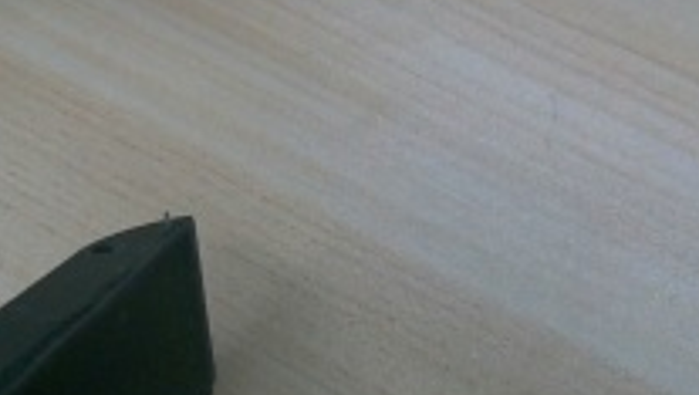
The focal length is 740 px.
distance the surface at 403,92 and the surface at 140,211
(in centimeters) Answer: Looks like 4.3 cm.
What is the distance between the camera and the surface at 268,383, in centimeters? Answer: It's about 10.0 cm away.
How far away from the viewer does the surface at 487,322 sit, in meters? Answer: It's about 0.098 m away.
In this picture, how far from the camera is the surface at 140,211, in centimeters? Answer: Roughly 11.6 cm from the viewpoint.
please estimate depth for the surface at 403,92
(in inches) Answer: It's about 4.6 in away.
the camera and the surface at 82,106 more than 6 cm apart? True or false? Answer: True
